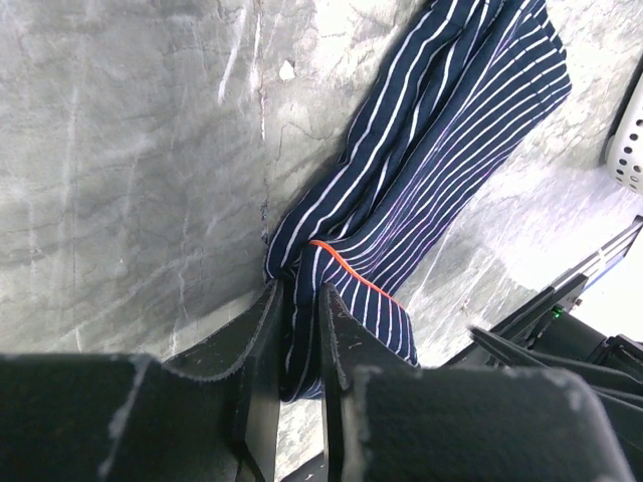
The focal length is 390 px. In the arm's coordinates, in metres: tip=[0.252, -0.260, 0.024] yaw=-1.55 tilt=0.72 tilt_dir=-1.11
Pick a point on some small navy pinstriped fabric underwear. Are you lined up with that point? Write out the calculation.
Small navy pinstriped fabric underwear: pixel (474, 74)
Where the gripper would land if lowered vertically: (304, 290)
Error right in the image ≈ 0.083 m
Error up in the image ≈ 0.067 m
Image right, in the arm's axes = (cos(yaw), sin(yaw)) = (cos(-1.55), sin(-1.55)) = (0.021, -1.000)
Image up, in the arm's axes = (-sin(yaw), cos(yaw)) = (1.000, 0.021)
Move = error right × image right + error up × image up = 0.083 × (0.021, -1.000) + 0.067 × (1.000, 0.021) = (0.069, -0.082) m
Goal = tip + move = (0.252, -0.260) + (0.069, -0.082) = (0.321, -0.342) m
Length of the move = √(0.069² + (-0.082)²) = 0.107 m
Lined up (within 0.02 m)? 0.107 ≥ 0.02, so no
